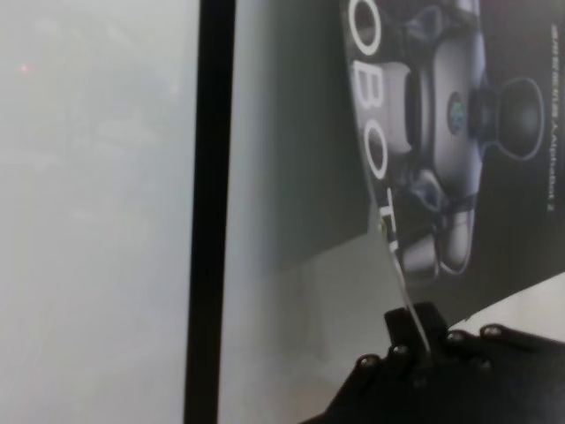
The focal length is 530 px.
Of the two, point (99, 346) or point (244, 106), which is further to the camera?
point (244, 106)

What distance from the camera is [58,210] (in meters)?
0.138

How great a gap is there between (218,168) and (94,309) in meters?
0.058

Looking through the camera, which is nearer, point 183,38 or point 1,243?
point 1,243

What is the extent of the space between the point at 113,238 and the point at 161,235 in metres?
0.016

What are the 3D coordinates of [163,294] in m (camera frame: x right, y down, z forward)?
(-0.039, 0.022, 0.164)

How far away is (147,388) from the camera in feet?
0.535

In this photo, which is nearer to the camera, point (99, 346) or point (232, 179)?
point (99, 346)

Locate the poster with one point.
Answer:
(459,132)

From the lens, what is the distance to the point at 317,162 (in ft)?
0.699

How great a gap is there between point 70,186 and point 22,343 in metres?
0.041

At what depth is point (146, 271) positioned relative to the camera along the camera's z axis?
158 millimetres

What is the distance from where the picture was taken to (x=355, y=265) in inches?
9.57

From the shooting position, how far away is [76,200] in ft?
0.462

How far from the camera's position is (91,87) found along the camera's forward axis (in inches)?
5.53

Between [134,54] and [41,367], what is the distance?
0.087m

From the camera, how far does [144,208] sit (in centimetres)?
15.6

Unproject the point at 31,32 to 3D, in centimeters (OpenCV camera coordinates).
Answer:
(-6.2, -4.5, 12.8)
